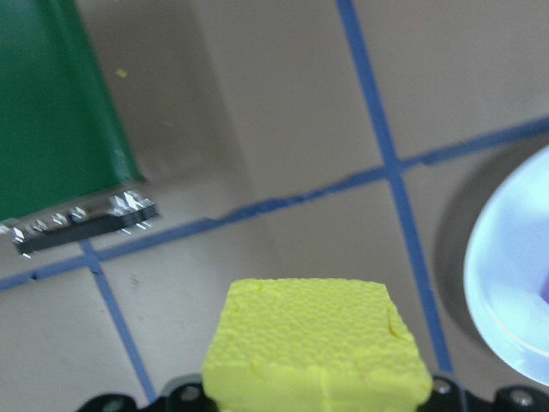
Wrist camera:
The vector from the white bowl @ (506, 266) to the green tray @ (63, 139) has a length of 29 centimeters.
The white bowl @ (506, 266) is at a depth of 27 centimeters.
